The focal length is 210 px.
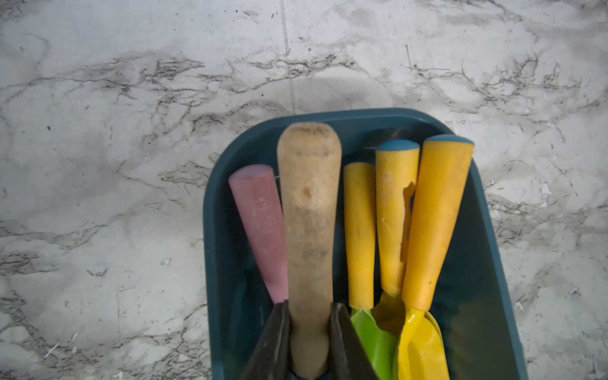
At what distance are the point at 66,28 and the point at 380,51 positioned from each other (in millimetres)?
282

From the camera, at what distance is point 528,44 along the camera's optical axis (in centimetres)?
23.9

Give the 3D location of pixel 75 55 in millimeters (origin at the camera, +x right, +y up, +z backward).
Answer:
(-195, 110, -180)

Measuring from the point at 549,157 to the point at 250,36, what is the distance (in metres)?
0.324

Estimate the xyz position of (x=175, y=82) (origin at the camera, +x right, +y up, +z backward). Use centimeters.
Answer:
(-11.5, 9.1, -18.6)

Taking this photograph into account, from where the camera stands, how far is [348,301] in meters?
0.173

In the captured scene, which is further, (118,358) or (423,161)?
(118,358)

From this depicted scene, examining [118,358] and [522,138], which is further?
[522,138]

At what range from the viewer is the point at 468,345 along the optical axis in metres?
0.146

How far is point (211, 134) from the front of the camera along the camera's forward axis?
0.603 feet

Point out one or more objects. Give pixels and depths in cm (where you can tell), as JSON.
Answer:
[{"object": "tan-handled shovel", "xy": [308, 213]}, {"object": "pink handle", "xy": [265, 230], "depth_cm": 12.6}]

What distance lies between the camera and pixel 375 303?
0.539ft

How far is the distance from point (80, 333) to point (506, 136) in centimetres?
40.3

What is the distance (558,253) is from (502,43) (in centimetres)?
21.4

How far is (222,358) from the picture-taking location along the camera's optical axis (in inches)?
4.12

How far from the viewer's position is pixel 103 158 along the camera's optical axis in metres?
0.171

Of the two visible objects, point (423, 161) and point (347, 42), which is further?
point (347, 42)

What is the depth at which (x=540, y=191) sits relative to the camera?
21.5 centimetres
